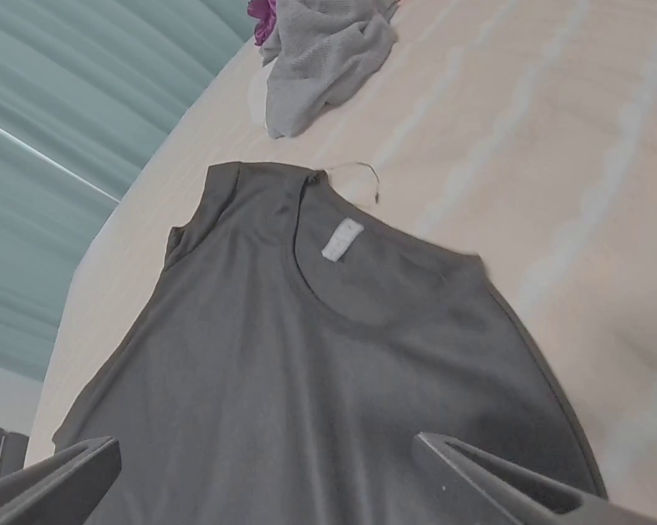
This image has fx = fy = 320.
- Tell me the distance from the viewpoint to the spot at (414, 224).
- 20.6 centimeters.
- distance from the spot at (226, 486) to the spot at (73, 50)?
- 163.2 centimeters.
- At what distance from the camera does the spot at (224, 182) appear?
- 37.1 centimeters.
